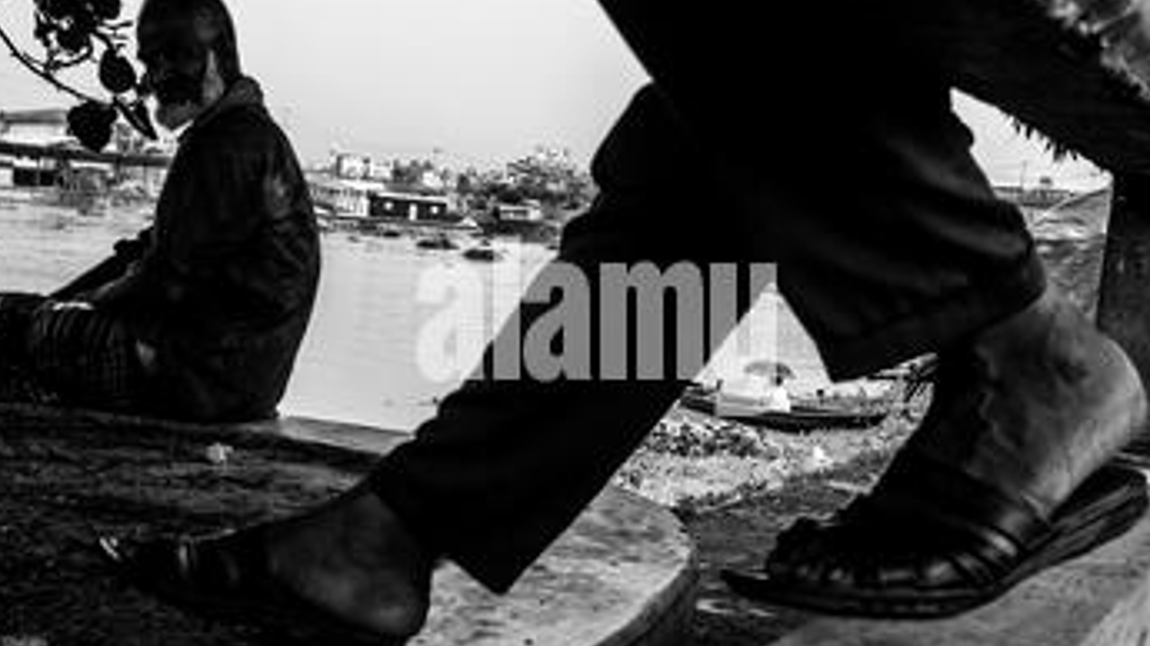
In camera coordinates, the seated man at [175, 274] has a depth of 11 ft.
